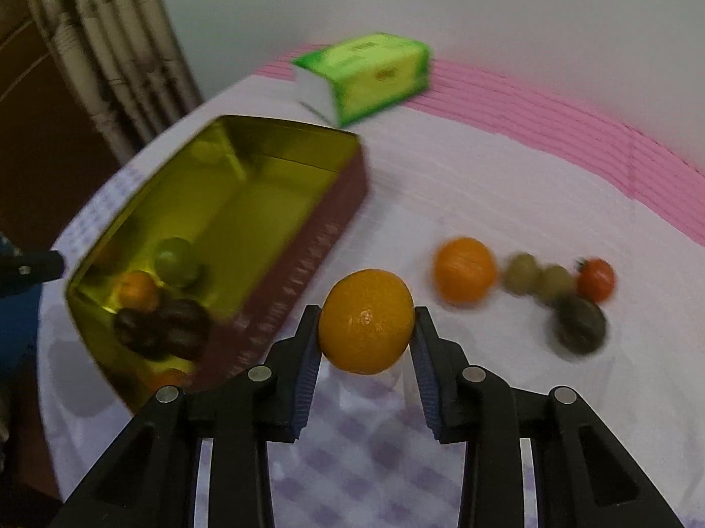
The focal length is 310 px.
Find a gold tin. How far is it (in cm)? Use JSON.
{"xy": [282, 166], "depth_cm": 28.7}
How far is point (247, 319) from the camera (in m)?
0.154
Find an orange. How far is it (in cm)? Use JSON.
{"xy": [366, 321], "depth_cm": 10.2}
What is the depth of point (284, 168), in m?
0.285
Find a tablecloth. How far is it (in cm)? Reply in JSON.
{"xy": [465, 205], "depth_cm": 23.7}
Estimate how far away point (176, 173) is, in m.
0.258
